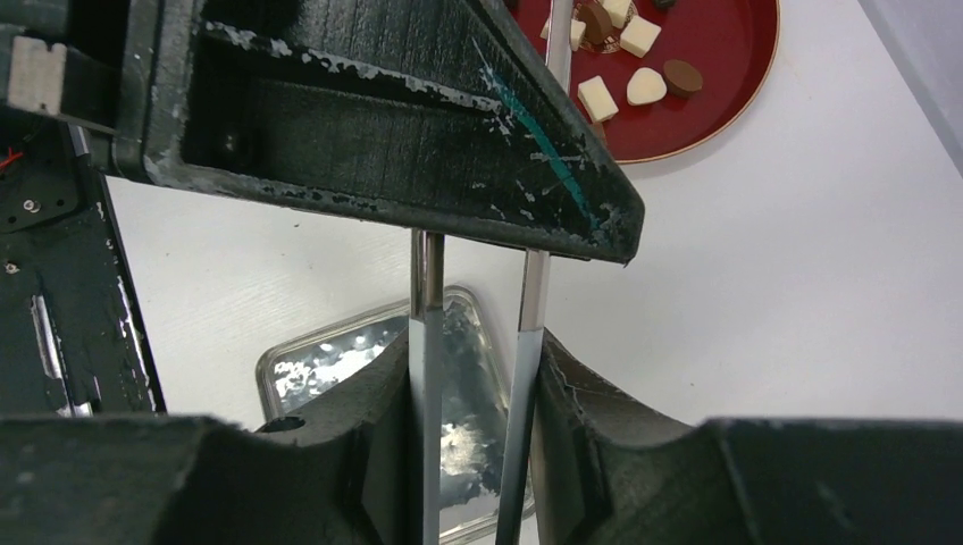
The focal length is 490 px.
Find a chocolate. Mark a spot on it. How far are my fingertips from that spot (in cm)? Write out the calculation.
Where the fingertips would meet: at (473, 329), depth ≈ 15.0 cm
Chocolate: at (684, 78), depth ≈ 42.1 cm
Forward = object depth - fingertip depth = 42.1 - 15.0 = 27.1 cm
Right of the fingertips ≈ 17.9 cm
Down from the fingertips ≈ -18.5 cm
Distance = sqrt(forward^2 + right^2 + down^2) = sqrt(27.1^2 + 17.9^2 + (-18.5)^2) = 37.4 cm
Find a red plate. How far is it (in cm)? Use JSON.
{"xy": [720, 33], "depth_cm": 44.4}
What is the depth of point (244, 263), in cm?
40.9
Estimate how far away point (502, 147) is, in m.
0.09
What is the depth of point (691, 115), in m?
0.43
